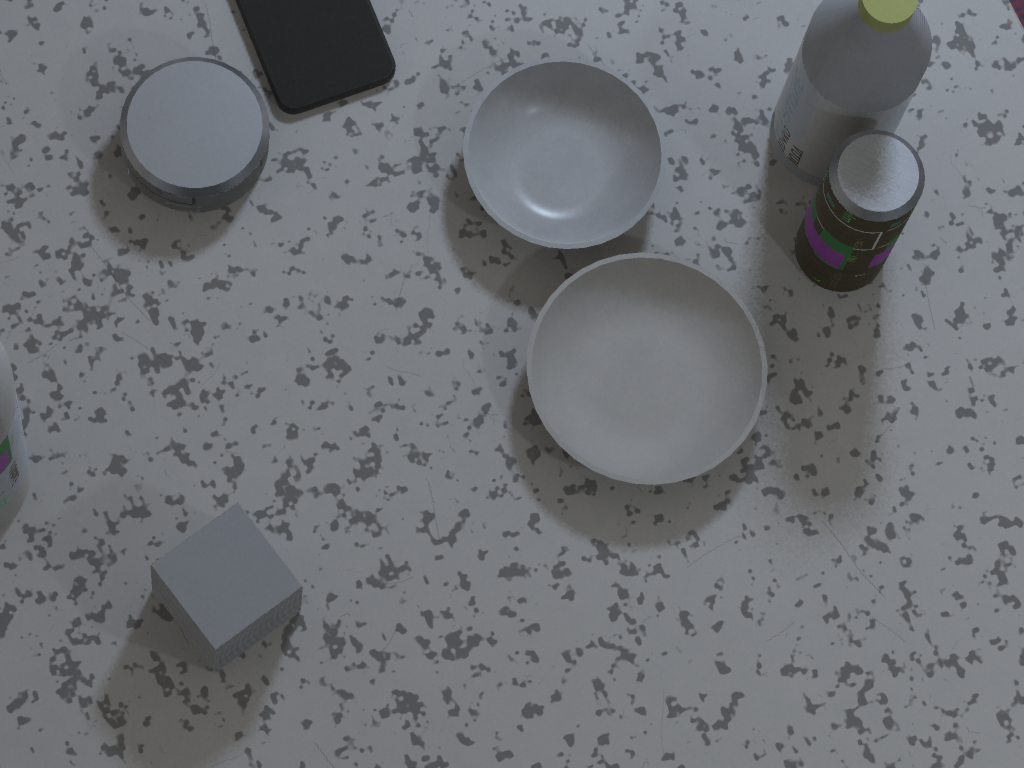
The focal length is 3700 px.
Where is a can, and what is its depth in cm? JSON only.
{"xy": [194, 134], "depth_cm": 209.9}
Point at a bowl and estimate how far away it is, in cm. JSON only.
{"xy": [564, 152], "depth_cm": 214.6}
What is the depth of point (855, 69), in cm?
200.6
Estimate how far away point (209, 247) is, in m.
2.118
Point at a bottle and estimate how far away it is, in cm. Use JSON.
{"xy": [848, 79], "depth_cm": 201.2}
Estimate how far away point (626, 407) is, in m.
2.105
